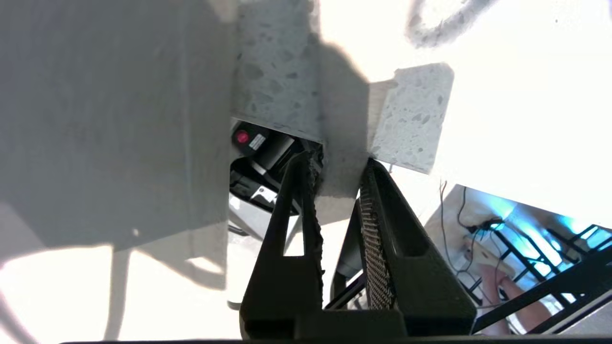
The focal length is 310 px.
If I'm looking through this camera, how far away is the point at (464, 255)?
83.8 inches.

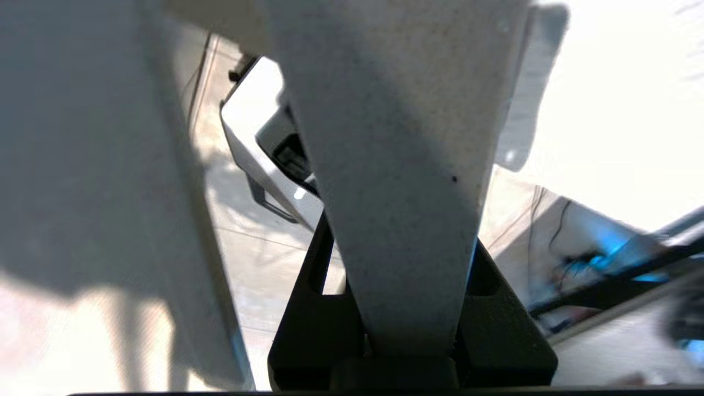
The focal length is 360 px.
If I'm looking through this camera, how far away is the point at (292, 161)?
38.7 inches.

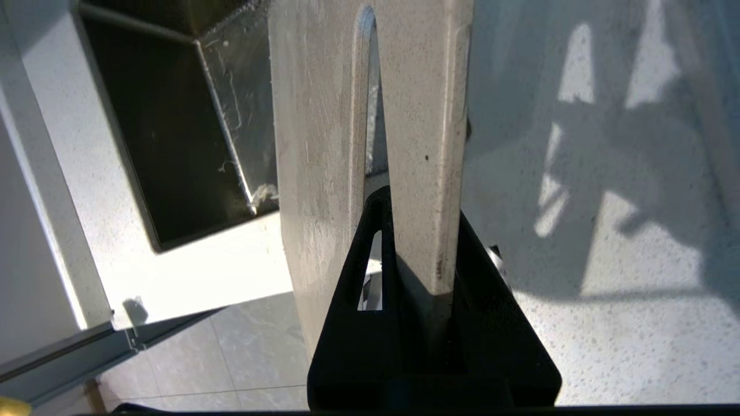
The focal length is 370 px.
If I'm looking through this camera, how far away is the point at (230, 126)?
29.3 inches.

